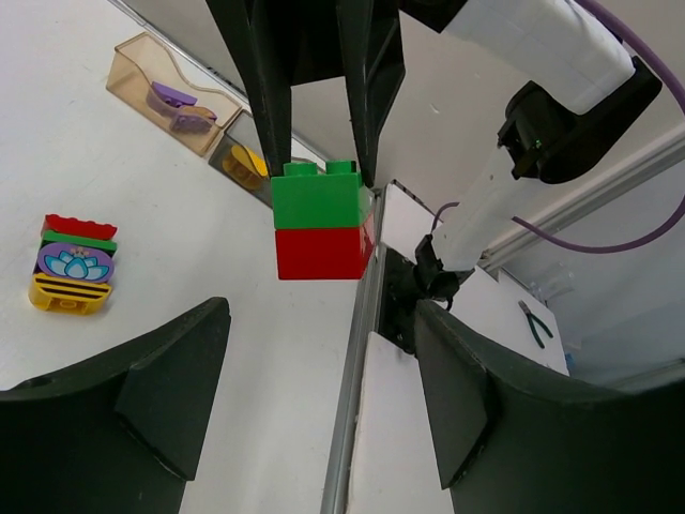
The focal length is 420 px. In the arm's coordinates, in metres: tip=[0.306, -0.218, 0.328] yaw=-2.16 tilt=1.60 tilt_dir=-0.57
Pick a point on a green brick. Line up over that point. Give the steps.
Green brick: pixel (310, 200)
Where the gripper would land: (102, 485)
Error right in the image: about -0.017 m (measured in the arm's xy plane; from this camera angle, the point appears right of the landing spot)
Error up in the image: about 0.029 m
Image right, in the arm's axes = (cos(yaw), sin(yaw)) = (cos(-2.16), sin(-2.16)) = (-0.556, -0.831)
Image up, in the arm's axes = (-sin(yaw), cos(yaw)) = (0.831, -0.556)
Move = error right * image right + error up * image up = -0.017 * (-0.556, -0.831) + 0.029 * (0.831, -0.556) = (0.034, -0.002) m
Goal = tip + move = (0.306, -0.218) + (0.034, -0.002) = (0.340, -0.220) m
Length of the move = sqrt(0.034^2 + (-0.002)^2) = 0.034 m
Lined up already (within 0.02 m)? 0.034 >= 0.02, so no
